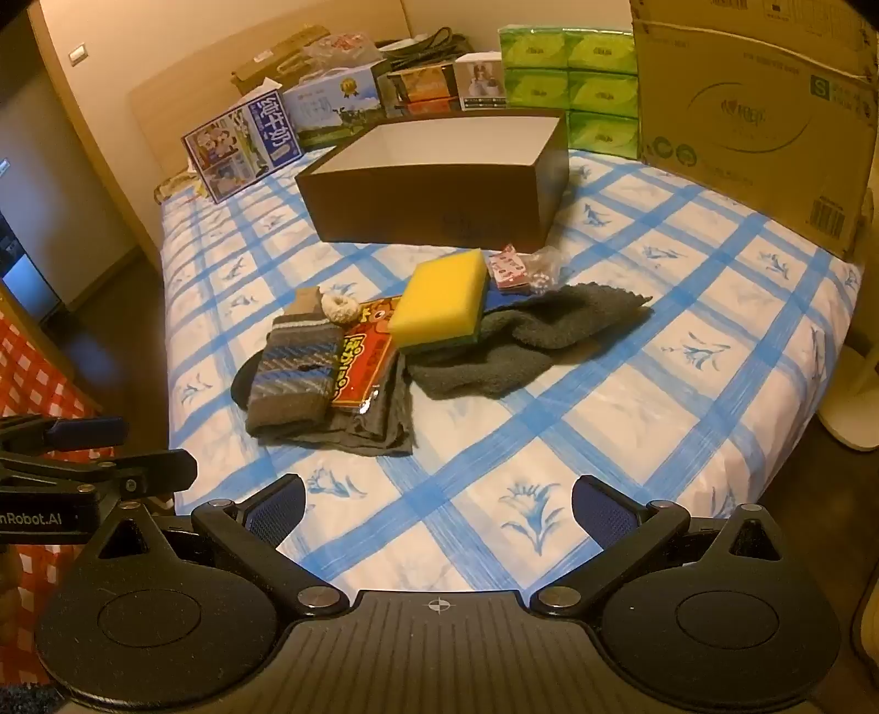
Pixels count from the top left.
1. how wide the yellow sponge seen at column 438, row 311 is? Use cm. A rough figure will do.
8 centimetres or so.
2. Which is farther from the spot the photo was taken from, the brown box seen at column 465, row 179 or the grey fleece cloth seen at column 523, row 338?
I think the brown box.
3. i need the depth for the yellow sponge seen at column 438, row 311
Use cm. A rough figure will do.
Around 33 centimetres.
